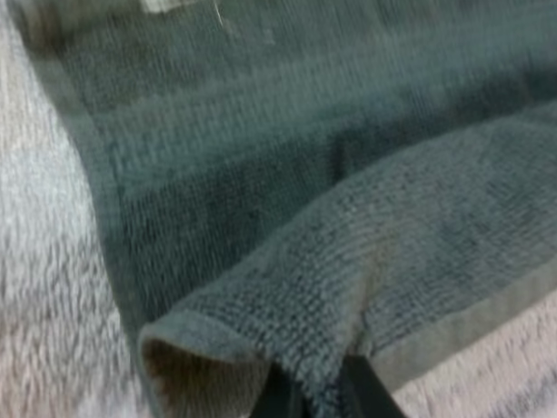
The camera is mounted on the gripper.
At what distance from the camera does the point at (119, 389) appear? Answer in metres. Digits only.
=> 0.166
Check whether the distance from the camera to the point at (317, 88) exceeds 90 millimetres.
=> yes
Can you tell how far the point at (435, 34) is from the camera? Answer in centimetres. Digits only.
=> 25.1
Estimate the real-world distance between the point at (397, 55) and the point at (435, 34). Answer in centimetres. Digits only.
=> 2.9
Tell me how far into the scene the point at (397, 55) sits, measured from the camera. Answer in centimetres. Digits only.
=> 23.7
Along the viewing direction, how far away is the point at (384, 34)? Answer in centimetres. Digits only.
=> 23.5
